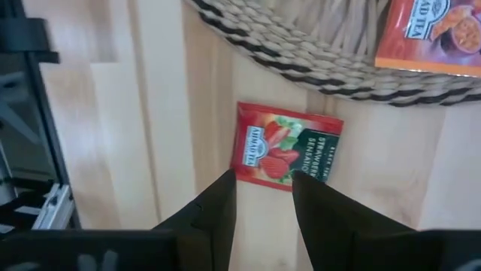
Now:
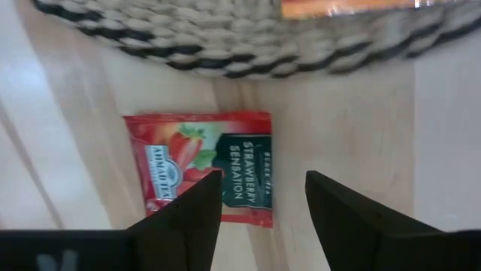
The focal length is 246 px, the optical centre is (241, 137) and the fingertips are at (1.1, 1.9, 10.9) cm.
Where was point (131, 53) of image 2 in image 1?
[258, 62]
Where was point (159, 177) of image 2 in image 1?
[250, 149]
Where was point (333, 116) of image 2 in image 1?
[384, 131]
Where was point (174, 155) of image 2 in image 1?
[267, 136]
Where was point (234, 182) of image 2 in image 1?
[303, 163]
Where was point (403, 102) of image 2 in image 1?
[433, 132]
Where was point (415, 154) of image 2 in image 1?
[433, 169]
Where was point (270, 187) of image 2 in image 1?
[328, 172]
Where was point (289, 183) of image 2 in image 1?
[342, 171]
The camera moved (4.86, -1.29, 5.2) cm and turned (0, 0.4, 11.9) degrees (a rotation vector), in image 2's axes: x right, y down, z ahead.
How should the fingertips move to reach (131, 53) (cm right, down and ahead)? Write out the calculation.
In image 1: (258, 62)
Lens distortion: small
Corrected for the turn = (258, 62) rotated by (0, -0.4, -11.9) degrees = (240, 60)
Disparity in x = 240 - 131 = 109 px
Pixels from centre = 240 - 241 = -1 px
Depth = (focal length * move right - pixels from centre * move ahead) / disparity = (246 * 4.86 - (-1) * 5.2) / 109 = (1195.56 - (-5.2)) / 109 = 1200.76 / 109 = 11.0 cm
Right of the camera = (x - centre x) * depth / focal length = (131 - 241) * 11.0 / 246 = -4.9 cm
Down from the camera = (y - centre y) * depth / focal length = (53 - 137) * 11.0 / 246 = -3.8 cm
From the fingertips = (right, down, depth) - fingertips = (-4.9, -3.8, 11.0) - (1.1, 1.9, 10.9) = (-6.0, -5.7, 0.1) cm
Between the fingers? no
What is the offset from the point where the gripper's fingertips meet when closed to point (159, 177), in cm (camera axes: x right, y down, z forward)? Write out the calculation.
In image 1: (250, 149)
Lens distortion: small
Corrected for the turn = (250, 149) rotated by (0, -0.4, -11.9) degrees = (251, 147)
Disparity in x = 251 - 159 = 92 px
Pixels from centre = 251 - 241 = 10 px
Depth = (focal length * move right - pixels from centre * move ahead) / disparity = (246 * 4.86 - 10 * 5.2) / 92 = (1195.56 - 52) / 92 = 1143.56 / 92 = 12.4 cm
Right of the camera = (x - centre x) * depth / focal length = (159 - 241) * 12.4 / 246 = -4.1 cm
Down from the camera = (y - centre y) * depth / focal length = (177 - 137) * 12.4 / 246 = 2.0 cm
From the fingertips = (right, down, depth) - fingertips = (-4.1, 2.0, 12.4) - (1.1, 1.9, 10.9) = (-5.2, 0.1, 1.5) cm
Between the fingers? no
